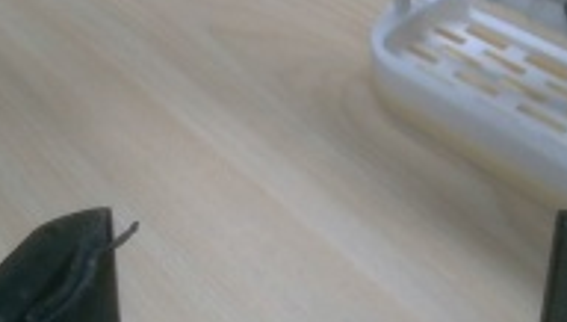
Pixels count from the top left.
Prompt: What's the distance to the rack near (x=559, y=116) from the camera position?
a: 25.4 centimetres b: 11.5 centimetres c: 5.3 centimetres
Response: a

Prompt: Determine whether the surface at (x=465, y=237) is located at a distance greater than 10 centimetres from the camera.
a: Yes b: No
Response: a

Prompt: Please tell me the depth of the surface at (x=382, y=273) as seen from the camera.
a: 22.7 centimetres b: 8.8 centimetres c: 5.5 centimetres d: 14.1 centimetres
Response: a

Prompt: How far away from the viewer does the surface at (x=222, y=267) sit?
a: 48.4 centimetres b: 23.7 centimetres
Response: b

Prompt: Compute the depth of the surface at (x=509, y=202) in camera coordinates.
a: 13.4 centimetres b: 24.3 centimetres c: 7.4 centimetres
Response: b

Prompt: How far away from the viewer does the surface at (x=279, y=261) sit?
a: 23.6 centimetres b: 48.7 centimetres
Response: a

